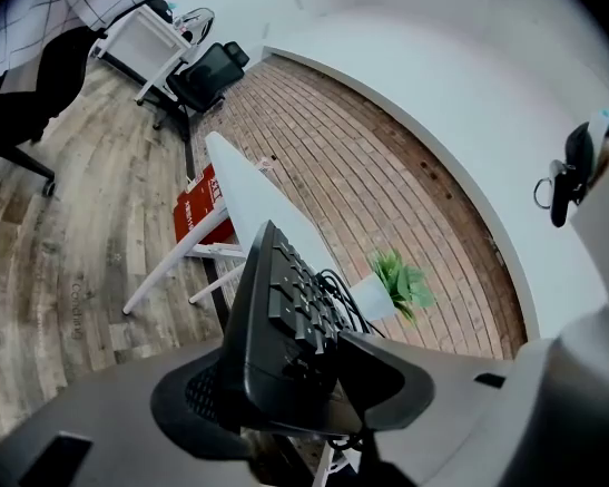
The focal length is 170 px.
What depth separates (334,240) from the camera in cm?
76.3

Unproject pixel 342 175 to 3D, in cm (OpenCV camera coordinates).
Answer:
(19.2, -34.4, 81.6)

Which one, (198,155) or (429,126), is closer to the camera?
(429,126)

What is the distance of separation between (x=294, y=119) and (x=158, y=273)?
1175 millimetres

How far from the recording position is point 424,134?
62.3cm

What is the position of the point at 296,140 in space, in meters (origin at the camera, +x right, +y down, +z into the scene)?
(-0.042, -0.634, 0.955)

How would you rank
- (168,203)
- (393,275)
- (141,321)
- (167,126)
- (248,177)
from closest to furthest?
(248,177)
(393,275)
(141,321)
(168,203)
(167,126)

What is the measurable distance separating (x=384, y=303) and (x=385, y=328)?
429 millimetres

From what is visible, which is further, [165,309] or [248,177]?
[165,309]

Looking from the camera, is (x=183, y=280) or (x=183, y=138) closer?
(x=183, y=280)

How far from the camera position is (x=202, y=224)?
290 mm

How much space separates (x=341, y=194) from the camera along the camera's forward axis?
2.616 feet

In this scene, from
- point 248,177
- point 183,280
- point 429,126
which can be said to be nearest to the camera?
point 248,177

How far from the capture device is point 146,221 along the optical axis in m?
0.723

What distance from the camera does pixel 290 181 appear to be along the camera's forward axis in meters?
0.904

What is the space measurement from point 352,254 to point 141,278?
97.5 centimetres

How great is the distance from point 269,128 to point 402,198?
0.979m

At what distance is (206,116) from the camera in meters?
1.454

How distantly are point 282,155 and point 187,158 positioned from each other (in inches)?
44.24

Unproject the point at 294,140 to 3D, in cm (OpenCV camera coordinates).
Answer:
(-5.5, -63.7, 96.0)

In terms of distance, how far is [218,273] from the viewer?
36.04 inches

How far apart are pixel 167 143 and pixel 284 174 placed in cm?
132.9

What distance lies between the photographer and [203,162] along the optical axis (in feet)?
4.057
